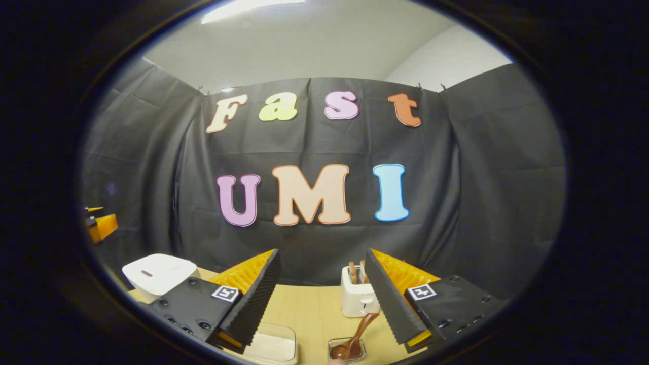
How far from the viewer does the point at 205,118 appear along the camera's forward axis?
34.07 inches

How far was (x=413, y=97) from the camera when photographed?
32.55 inches

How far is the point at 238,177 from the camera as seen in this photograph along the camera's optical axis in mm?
797

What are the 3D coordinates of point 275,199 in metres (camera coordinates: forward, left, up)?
(0.765, 0.237, -0.079)

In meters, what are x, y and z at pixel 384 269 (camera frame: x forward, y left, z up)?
(0.098, -0.044, -0.069)

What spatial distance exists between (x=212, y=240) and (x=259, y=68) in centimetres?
239.2

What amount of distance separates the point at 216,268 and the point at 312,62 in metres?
2.725

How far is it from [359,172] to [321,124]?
35.3 cm

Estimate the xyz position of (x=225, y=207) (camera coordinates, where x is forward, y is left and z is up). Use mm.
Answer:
(774, 542, -138)

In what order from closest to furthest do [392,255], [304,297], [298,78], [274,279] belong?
[274,279] → [304,297] → [392,255] → [298,78]

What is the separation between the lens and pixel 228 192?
30.94 inches

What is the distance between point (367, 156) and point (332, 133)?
0.223 meters

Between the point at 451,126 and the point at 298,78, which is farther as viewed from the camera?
the point at 298,78

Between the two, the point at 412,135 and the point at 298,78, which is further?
the point at 298,78

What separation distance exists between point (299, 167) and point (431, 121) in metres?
0.860

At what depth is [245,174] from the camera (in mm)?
795

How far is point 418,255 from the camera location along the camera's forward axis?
2.169ft

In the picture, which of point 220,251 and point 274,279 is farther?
point 220,251

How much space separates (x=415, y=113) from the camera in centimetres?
80.3

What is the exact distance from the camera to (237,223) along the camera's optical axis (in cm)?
76.0

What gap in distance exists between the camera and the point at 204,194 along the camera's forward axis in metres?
0.783

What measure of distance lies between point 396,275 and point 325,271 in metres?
0.748

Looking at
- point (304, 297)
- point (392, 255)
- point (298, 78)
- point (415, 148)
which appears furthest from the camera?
point (298, 78)
